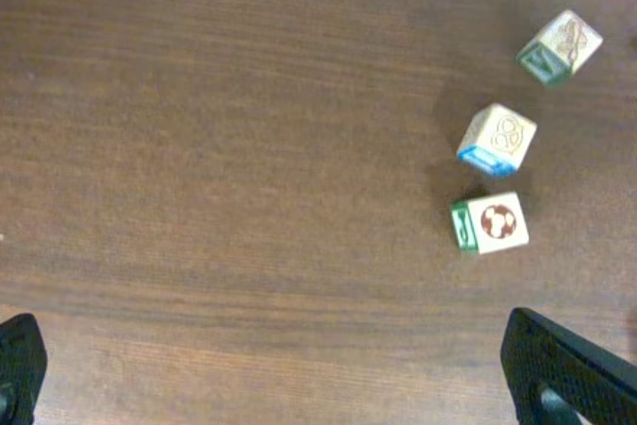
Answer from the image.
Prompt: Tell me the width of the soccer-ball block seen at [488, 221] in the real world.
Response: Approximately 3.9 centimeters.

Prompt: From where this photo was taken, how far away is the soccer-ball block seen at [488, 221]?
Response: Approximately 27.3 centimeters.

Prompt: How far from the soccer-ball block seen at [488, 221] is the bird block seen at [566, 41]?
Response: Approximately 12.7 centimeters.

